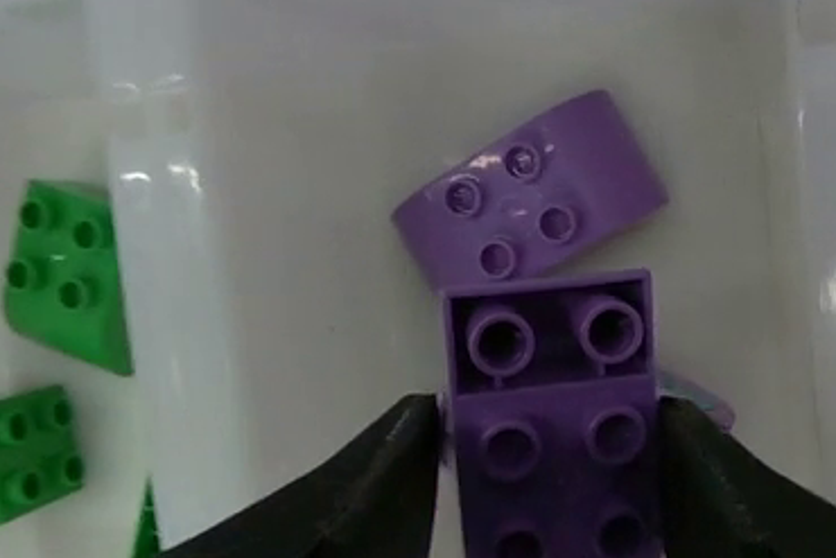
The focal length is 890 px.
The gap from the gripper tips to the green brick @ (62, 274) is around 14.9 cm.
